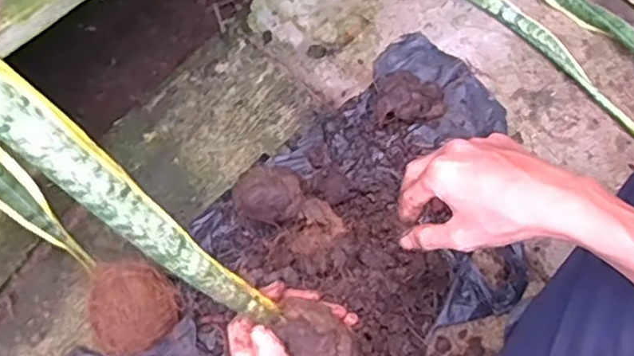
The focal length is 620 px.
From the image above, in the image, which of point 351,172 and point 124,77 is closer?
point 351,172

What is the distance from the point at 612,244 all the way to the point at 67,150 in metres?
0.32

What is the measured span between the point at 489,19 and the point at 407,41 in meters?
0.11

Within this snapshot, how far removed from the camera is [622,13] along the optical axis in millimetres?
769

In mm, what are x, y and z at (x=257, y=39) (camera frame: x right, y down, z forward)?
(-74, -182, 813)

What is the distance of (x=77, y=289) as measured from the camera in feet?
2.34

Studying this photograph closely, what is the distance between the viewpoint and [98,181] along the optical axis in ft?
1.11

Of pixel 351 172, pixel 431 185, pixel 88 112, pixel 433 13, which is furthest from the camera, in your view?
pixel 88 112

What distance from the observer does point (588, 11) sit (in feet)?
2.45

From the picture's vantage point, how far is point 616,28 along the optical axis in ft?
2.40

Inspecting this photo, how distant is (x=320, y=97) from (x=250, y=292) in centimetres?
39.9

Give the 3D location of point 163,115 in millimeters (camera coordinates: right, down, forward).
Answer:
(-183, -77, 777)

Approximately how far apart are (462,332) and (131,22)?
67.3 cm

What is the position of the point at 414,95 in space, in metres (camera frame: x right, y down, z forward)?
(0.115, -0.096, 0.712)

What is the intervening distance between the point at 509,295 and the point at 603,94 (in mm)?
277

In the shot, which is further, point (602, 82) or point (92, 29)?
point (92, 29)

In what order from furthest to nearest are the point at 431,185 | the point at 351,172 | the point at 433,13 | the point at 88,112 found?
the point at 88,112 > the point at 433,13 > the point at 351,172 > the point at 431,185

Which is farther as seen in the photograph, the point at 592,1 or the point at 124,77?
the point at 124,77

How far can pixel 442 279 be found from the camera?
65.6cm

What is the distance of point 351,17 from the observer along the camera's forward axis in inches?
31.76

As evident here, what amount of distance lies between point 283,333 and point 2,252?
414mm

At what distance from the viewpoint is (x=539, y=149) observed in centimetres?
70.3

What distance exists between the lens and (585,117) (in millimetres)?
713
